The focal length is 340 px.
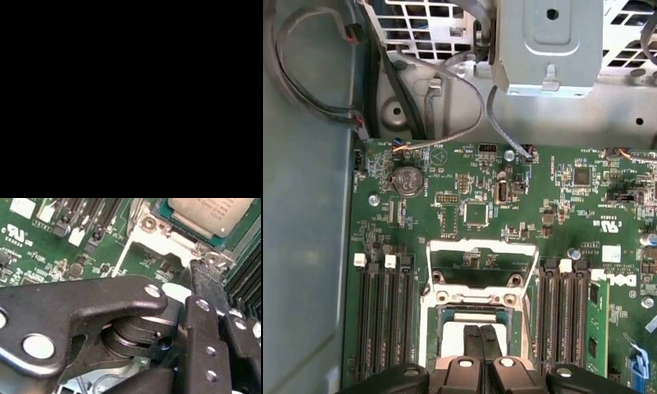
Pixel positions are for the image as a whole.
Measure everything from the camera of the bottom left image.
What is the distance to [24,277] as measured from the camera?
0.24 m

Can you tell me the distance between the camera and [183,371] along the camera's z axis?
0.269ft

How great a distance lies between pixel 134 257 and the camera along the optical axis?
0.23m

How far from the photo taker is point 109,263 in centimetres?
23.1

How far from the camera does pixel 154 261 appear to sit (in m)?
0.23

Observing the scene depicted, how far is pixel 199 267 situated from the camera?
0.530 ft

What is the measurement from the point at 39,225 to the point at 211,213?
10.8cm

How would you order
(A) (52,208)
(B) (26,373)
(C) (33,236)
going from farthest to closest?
(C) (33,236), (A) (52,208), (B) (26,373)

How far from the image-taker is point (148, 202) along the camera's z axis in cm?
20.5

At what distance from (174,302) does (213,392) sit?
0.06m

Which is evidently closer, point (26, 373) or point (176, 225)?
point (26, 373)

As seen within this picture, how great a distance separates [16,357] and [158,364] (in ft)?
0.20

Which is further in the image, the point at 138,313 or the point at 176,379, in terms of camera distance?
the point at 138,313

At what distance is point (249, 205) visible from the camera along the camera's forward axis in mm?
192

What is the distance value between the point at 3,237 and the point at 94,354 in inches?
5.98

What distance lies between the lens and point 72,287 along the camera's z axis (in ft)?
0.32

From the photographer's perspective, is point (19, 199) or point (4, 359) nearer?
point (4, 359)

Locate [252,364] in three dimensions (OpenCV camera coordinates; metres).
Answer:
(0.036, 0.020, 0.096)

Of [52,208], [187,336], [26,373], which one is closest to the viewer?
[26,373]

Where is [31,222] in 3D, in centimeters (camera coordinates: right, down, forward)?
(-6.2, -4.6, 22.3)

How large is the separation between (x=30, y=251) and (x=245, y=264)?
14.2 centimetres

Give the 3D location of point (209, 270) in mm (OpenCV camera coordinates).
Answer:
(39, -12, 162)

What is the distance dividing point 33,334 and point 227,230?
157mm
